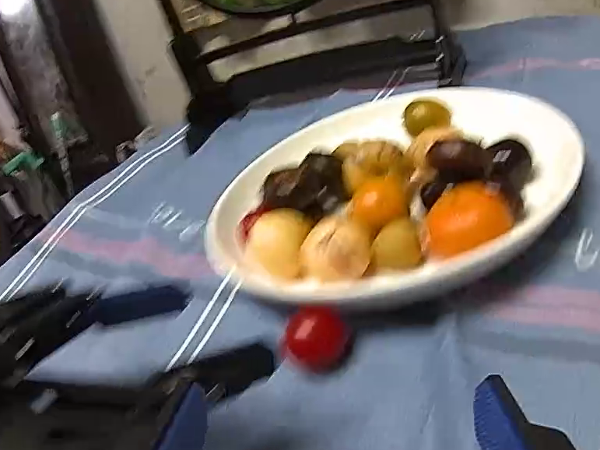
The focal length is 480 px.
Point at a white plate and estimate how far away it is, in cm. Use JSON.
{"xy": [489, 113], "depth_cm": 35.4}
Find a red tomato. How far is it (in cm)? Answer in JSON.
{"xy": [317, 335], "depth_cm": 22.5}
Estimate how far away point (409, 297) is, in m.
0.225
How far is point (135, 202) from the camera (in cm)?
49.8
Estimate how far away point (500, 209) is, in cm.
22.8
